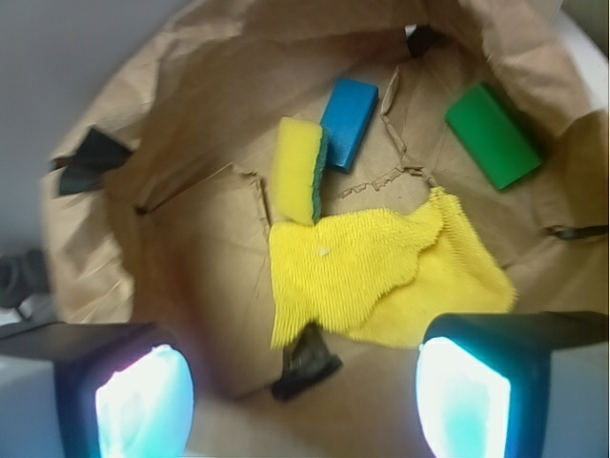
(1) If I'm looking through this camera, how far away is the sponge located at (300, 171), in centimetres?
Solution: Approximately 19.2 centimetres
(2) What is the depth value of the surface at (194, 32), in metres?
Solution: Approximately 0.159 metres
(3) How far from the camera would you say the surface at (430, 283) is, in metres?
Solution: Approximately 0.188 metres
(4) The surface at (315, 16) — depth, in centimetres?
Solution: Approximately 17.3 centimetres
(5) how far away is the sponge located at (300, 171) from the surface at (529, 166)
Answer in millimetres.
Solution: Approximately 132 millimetres
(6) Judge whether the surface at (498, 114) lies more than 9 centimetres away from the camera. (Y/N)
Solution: Y
